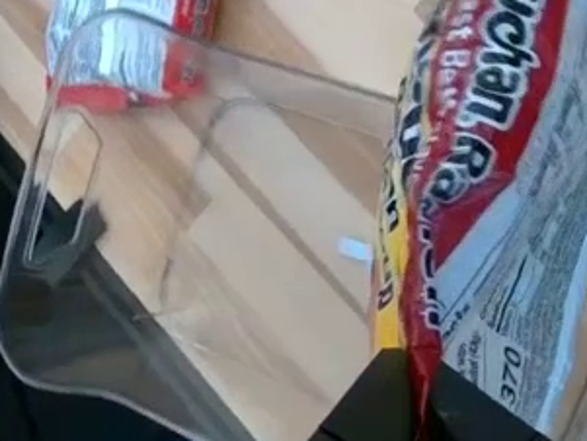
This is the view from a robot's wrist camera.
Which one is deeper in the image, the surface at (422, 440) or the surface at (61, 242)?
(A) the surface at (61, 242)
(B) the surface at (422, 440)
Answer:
(A) the surface at (61, 242)
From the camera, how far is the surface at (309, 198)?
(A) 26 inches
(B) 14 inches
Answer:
(B) 14 inches
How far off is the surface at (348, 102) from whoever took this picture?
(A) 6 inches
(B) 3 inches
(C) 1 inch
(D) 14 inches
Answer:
(D) 14 inches
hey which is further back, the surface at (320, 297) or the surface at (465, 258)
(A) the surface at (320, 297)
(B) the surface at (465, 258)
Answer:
(A) the surface at (320, 297)
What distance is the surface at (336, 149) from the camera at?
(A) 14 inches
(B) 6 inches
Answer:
(A) 14 inches
